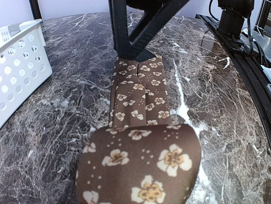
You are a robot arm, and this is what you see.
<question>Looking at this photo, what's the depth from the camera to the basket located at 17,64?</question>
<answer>128 millimeters.</answer>
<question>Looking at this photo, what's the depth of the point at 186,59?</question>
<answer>215 millimeters.</answer>
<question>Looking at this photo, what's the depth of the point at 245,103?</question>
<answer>154 millimeters.</answer>
